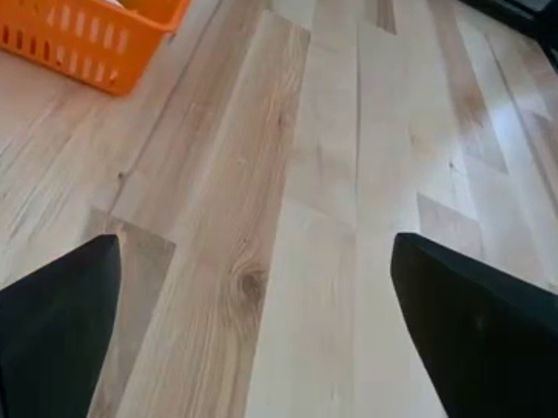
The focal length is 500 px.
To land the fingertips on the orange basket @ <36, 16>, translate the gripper 9.5 centimetres left, 4.3 centimetres up and 14.5 centimetres forward.
